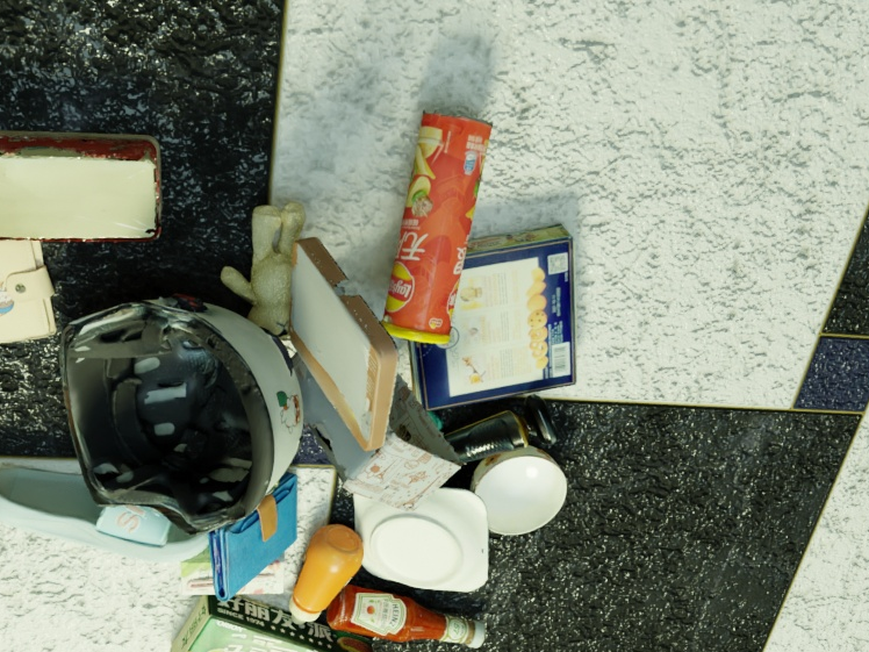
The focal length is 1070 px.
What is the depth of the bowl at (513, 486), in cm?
125.6
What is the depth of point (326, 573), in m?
1.254
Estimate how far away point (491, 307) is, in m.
1.125
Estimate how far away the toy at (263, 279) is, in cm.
106.4
